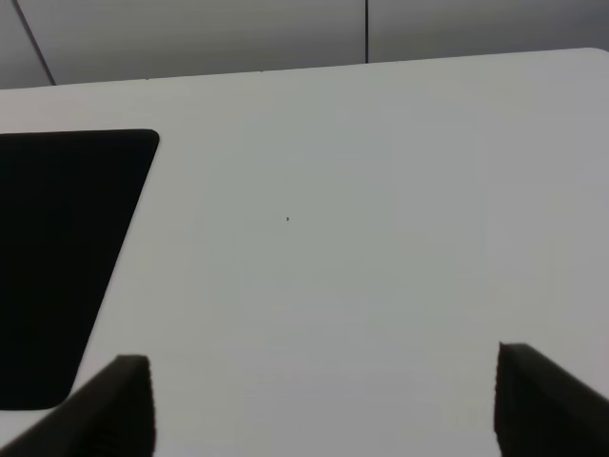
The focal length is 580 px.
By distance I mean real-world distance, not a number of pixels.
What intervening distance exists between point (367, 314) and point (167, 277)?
6.42 inches

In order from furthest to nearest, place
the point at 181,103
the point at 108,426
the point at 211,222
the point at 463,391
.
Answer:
the point at 181,103 > the point at 211,222 > the point at 463,391 > the point at 108,426

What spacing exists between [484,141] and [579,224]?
121 mm

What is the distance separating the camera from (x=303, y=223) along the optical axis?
0.497 m

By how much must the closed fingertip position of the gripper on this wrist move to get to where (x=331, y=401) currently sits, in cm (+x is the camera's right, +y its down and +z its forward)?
(1.4, 8.5, 27.0)

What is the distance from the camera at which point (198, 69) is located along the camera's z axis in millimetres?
747

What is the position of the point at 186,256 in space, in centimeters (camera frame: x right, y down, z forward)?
(-10.0, 2.3, 48.1)

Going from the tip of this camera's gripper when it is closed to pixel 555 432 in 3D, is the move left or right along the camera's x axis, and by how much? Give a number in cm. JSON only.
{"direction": "right", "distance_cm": 3.9}

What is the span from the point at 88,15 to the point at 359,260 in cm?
46.8

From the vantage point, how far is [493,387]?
389 millimetres

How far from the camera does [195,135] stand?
585mm

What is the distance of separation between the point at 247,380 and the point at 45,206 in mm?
264

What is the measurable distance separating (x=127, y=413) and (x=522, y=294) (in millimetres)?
381

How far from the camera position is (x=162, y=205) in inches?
20.57

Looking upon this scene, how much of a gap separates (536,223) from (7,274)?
437 millimetres

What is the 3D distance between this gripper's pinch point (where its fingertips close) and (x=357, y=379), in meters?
0.291

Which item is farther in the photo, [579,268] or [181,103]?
[181,103]

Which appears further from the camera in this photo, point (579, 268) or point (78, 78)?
point (78, 78)

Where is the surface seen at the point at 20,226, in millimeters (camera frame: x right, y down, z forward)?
(-252, -3, 515)

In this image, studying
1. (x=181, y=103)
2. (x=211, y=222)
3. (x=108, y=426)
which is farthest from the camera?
(x=181, y=103)

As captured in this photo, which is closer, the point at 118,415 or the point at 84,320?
the point at 118,415

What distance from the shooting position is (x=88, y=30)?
70.7 centimetres

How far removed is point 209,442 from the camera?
1.237ft

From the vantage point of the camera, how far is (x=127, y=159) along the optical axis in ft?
1.857

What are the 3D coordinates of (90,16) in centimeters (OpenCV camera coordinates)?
(-25.6, -25.2, 69.4)

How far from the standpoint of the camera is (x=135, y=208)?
0.520 m

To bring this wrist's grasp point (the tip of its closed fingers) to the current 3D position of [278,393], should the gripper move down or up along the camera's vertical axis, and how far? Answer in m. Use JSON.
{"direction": "down", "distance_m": 0.082}
